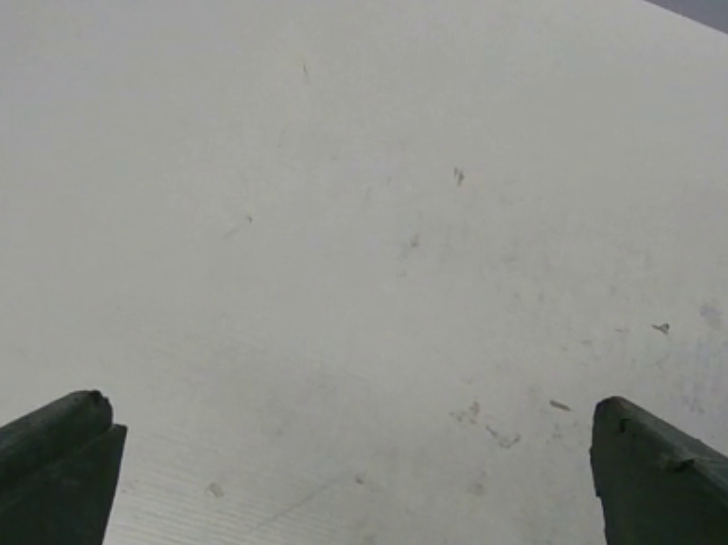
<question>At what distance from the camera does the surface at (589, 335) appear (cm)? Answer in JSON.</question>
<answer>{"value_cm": 47.0}</answer>
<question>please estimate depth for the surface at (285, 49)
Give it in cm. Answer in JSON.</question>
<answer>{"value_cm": 51.9}</answer>
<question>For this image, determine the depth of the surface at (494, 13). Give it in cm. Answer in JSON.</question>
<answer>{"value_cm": 57.7}</answer>
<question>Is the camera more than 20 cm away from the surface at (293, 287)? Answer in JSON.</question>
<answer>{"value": true}</answer>
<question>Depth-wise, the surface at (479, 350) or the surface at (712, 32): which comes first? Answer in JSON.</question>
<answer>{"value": "surface at (479, 350)"}</answer>
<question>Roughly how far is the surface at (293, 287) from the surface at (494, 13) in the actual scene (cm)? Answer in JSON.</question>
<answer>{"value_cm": 26.8}</answer>
